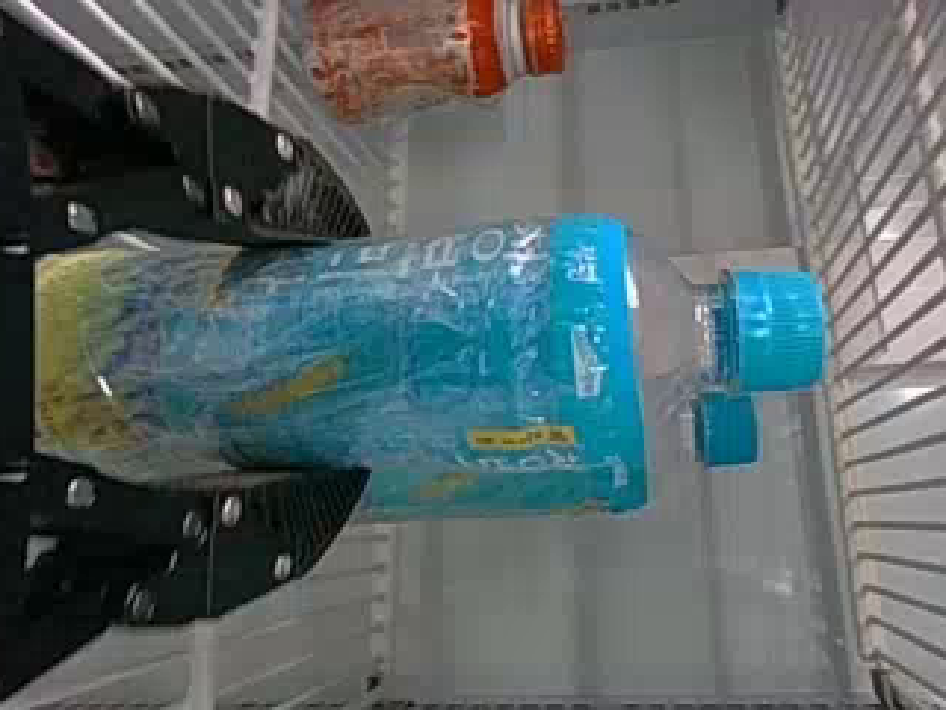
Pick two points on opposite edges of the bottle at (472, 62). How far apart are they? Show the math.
Real span: about 12.8 cm
Endpoints: (308, 62), (563, 62)
Apparent span = 563 - 308 = 255 px
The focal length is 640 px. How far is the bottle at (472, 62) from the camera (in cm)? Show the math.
Depth = focal length * real span / apparent span = 640 * 12.8 / 255 = 32.1 cm
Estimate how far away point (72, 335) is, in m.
0.148
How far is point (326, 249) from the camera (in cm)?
15.8
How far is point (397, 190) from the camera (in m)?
0.456
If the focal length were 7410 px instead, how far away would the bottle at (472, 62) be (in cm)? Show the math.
Depth = focal length * real span / apparent span = 7410 * 12.8 / 255 = 372.0 cm
